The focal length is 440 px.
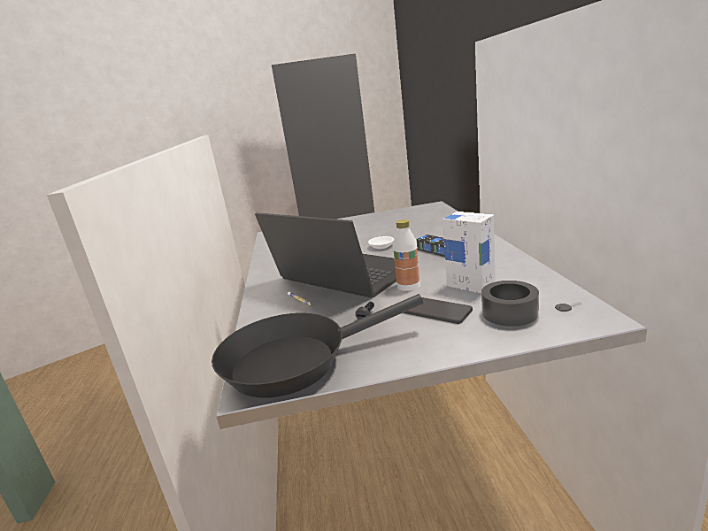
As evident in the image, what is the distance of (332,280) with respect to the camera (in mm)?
1094

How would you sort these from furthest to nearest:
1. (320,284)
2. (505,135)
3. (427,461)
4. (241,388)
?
(427,461) > (505,135) > (320,284) > (241,388)

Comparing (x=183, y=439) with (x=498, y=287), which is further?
(x=498, y=287)

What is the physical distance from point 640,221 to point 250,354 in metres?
0.889

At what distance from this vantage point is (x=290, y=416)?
2.095 metres

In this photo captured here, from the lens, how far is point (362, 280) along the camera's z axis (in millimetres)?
1022

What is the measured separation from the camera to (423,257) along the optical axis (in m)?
1.237

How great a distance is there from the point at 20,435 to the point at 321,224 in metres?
1.641

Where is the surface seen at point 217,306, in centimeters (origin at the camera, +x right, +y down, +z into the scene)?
(-39.4, 11.9, 126.7)

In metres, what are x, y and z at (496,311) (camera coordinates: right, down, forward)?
(0.275, 0.088, 0.845)

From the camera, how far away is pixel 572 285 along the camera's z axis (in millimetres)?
965

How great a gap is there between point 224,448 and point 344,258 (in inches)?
21.83

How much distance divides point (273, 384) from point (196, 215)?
678 mm

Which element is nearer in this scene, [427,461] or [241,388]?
[241,388]

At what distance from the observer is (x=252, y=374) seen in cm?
80.0

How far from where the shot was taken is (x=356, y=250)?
0.975 meters

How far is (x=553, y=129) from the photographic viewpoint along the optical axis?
123.3cm

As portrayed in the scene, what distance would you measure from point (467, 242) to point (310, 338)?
0.398 m

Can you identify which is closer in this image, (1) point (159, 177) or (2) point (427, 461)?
(1) point (159, 177)

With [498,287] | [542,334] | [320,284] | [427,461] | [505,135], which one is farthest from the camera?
[427,461]

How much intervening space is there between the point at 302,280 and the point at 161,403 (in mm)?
507

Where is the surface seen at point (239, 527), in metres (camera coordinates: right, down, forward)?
(-0.283, 0.649, 1.087)

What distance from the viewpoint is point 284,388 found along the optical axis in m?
0.720
